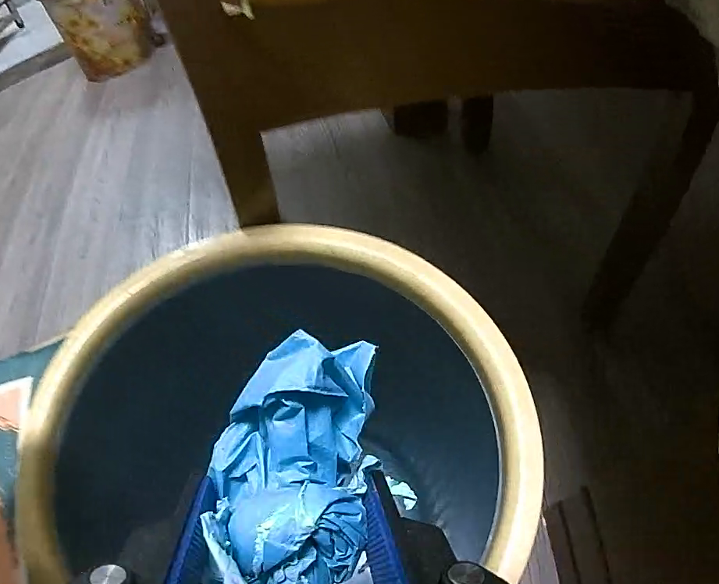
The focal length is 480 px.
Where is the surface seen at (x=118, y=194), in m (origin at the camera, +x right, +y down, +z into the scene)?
(-0.393, -0.176, 0.722)

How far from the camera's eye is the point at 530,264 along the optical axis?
59.0 cm

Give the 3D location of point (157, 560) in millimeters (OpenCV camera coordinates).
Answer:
(-36, 48, 71)

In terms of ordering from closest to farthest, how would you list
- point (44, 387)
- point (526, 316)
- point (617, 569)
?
point (44, 387)
point (617, 569)
point (526, 316)

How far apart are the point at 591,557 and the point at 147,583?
460mm

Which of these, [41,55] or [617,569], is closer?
[617,569]

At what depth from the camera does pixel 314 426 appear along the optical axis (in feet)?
0.35

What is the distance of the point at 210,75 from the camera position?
0.624 ft

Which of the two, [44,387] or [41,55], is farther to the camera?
[41,55]

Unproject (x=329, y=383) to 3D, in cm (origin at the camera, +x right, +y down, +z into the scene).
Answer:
(-0.7, 2.1, 11.0)

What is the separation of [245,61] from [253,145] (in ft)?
0.16

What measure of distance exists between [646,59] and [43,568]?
1.372ft

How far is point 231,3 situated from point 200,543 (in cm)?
19.4

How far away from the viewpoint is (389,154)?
726mm

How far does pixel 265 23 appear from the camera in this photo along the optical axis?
178 mm

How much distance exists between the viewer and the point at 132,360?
10.38 inches

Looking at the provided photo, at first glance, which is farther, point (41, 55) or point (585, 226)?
point (41, 55)

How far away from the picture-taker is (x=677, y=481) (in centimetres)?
41.7

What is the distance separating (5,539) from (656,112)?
1172 millimetres

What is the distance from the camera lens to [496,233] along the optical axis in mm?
622

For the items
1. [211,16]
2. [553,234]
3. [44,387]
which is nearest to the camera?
[211,16]

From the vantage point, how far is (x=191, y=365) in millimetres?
301

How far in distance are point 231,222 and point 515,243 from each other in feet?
1.27
